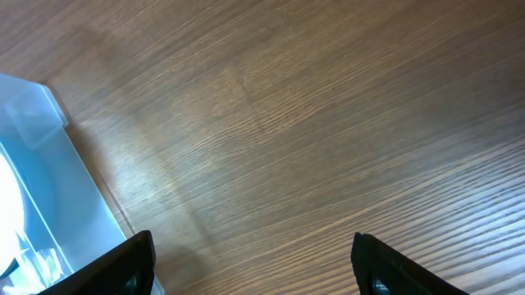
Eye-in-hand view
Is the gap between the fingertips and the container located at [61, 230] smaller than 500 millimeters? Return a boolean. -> True
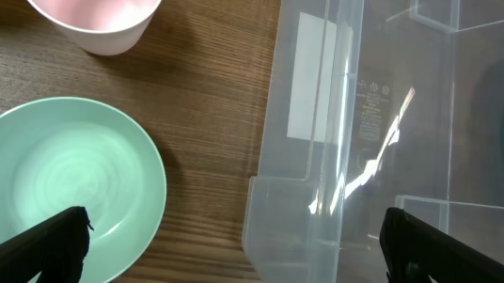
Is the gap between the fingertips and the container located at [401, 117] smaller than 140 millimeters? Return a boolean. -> False
